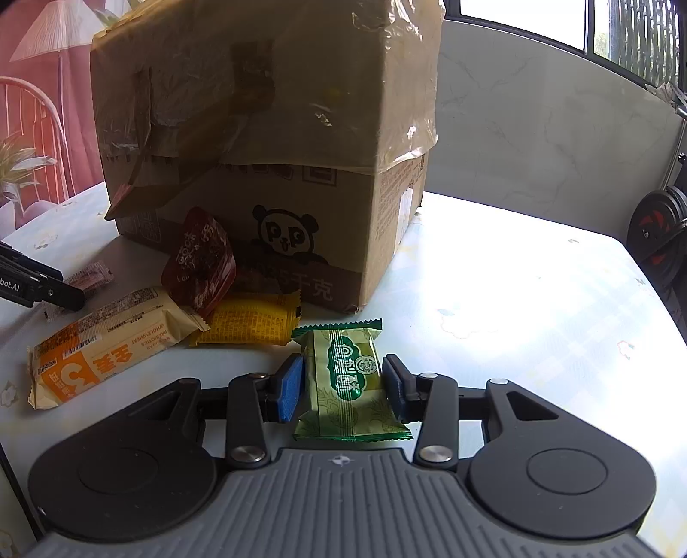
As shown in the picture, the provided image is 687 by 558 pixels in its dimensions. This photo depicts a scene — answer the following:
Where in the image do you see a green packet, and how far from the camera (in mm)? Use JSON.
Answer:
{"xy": [350, 378], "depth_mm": 129}

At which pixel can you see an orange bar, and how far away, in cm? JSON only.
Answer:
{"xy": [103, 339], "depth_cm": 13.8}

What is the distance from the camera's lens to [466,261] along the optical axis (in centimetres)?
26.8

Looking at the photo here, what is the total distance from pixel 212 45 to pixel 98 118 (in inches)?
6.98

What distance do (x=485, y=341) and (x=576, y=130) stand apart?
1488 millimetres

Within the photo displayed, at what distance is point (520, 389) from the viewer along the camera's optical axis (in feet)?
0.26

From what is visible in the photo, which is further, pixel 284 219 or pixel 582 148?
pixel 582 148

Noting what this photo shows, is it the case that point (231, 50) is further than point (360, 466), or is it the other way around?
point (231, 50)

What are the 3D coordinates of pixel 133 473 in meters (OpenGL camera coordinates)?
(-0.040, -0.036, -0.043)

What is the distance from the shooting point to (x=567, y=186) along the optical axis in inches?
47.68

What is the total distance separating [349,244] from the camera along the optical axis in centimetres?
17.6

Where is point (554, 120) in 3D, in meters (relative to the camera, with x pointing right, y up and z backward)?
(0.947, 0.731, -1.056)

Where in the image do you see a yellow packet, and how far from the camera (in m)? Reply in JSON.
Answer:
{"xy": [249, 320], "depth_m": 0.180}

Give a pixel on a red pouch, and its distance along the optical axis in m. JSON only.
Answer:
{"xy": [200, 262], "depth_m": 0.206}

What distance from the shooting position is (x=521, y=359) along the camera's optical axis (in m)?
0.17

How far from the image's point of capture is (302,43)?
119 mm

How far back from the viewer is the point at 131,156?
21.2 centimetres

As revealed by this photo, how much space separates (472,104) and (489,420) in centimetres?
144.0

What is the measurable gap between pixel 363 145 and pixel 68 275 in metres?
0.30

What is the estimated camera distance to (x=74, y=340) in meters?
0.13
